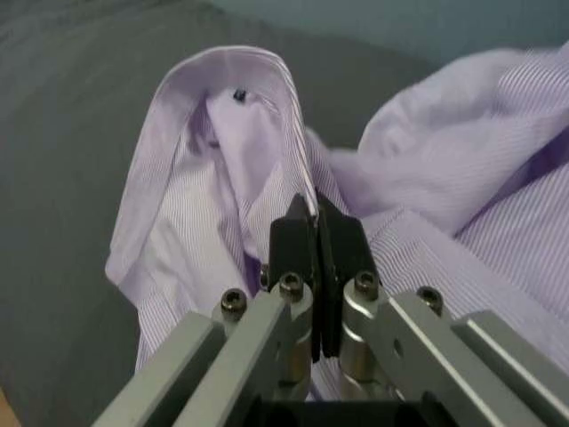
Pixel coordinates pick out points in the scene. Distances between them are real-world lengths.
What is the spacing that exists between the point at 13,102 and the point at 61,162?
0.188 m

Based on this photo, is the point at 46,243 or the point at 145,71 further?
the point at 145,71

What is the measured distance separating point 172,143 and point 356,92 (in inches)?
9.60

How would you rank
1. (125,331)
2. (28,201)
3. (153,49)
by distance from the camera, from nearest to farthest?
1. (125,331)
2. (28,201)
3. (153,49)

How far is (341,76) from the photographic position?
40.4 cm

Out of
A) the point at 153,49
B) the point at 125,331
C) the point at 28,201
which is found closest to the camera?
the point at 125,331

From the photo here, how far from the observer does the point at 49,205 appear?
1.131 ft

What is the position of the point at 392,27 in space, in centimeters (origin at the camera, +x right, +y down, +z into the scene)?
(18.7, -23.7, 48.6)

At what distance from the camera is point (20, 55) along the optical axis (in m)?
0.546

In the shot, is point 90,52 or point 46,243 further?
point 90,52

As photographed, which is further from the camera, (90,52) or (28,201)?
(90,52)

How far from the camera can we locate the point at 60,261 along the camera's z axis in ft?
0.989

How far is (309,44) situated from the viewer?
18.31 inches

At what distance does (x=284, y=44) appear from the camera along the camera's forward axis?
0.470 metres

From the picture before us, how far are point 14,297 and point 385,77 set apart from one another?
474 mm

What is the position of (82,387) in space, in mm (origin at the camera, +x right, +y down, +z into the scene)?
(-163, 106, 234)

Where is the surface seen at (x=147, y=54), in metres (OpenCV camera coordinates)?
(-0.230, -0.204, 0.492)

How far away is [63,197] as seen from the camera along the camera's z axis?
1.132ft

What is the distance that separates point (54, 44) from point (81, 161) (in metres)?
0.323

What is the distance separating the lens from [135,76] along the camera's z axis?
45.5 centimetres

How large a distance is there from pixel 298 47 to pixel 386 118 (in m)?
0.229

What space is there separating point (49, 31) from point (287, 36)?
0.501 meters

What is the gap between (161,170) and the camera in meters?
0.251
